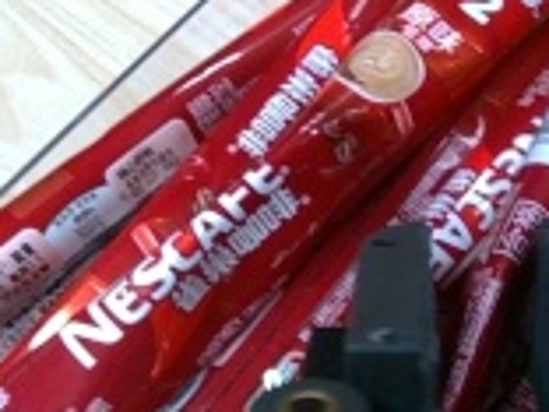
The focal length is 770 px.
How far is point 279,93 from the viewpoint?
0.133 m

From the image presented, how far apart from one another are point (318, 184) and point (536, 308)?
45mm

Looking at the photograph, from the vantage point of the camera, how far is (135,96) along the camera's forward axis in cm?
14.6

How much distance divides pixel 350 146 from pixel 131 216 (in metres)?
0.040

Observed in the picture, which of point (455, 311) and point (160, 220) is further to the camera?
point (160, 220)

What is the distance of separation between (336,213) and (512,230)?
0.109ft

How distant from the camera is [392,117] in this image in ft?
0.402

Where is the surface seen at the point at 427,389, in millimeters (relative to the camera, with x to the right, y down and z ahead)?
(14, 17, 69)

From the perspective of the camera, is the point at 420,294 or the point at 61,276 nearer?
the point at 420,294

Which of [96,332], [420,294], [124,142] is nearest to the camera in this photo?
[420,294]

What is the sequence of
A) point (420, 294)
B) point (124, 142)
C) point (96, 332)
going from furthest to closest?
1. point (124, 142)
2. point (96, 332)
3. point (420, 294)

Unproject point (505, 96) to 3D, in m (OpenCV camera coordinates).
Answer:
(0.040, -0.019, 0.128)

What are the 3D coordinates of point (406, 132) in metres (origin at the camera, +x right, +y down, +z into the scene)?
(0.022, -0.012, 0.124)

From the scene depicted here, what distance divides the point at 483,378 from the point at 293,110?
58 mm

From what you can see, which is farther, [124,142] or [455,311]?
[124,142]

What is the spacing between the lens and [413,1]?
0.131m

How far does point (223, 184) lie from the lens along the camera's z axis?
120mm

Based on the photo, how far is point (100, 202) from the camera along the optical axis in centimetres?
13.1

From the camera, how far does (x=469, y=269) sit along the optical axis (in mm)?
103

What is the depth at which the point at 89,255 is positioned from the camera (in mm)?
133

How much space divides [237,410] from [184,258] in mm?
25

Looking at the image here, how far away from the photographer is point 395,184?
128mm

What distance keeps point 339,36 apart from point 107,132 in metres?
0.043
